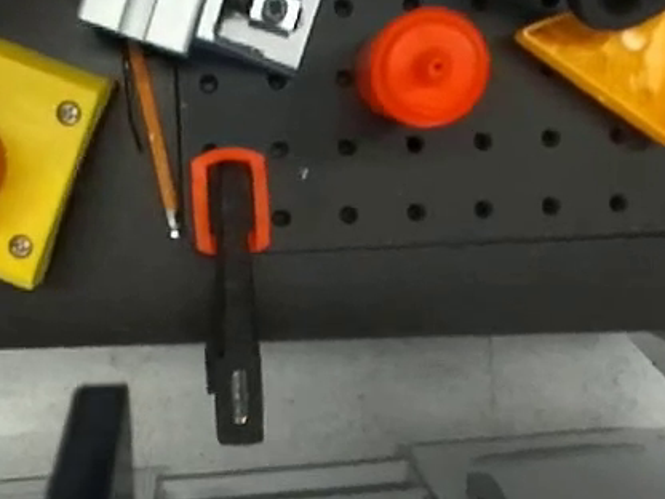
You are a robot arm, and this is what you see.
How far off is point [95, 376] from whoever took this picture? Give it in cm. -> 121.7 cm or so.
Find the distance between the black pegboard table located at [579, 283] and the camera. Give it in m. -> Roughly 0.476 m.
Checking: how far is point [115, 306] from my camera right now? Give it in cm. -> That's 46.1 cm.
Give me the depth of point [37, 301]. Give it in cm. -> It's 45.9 cm away.
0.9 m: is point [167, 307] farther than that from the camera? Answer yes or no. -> No.
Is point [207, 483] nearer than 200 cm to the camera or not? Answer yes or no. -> Yes.
